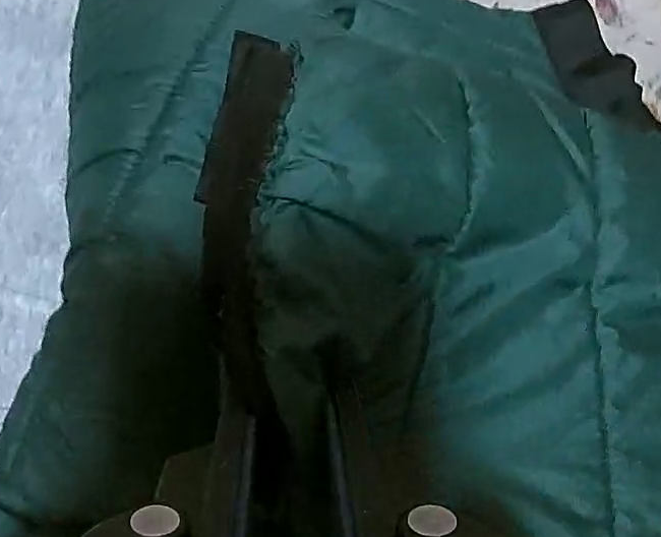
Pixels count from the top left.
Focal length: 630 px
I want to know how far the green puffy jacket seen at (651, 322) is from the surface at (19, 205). 20.2cm
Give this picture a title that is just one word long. Quilted
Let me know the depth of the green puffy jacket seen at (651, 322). 13.3cm
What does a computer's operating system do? It manages the computer's hardware and lets other programs run on it.
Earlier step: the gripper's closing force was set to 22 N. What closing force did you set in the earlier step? 22 N
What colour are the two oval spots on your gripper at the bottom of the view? Pale pinkish grey
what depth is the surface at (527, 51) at 22.8cm
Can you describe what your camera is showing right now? A dark green quilted item with black strips of trim lies on a pale surface, with my dark gripper reaching over it from the bottom of the view.
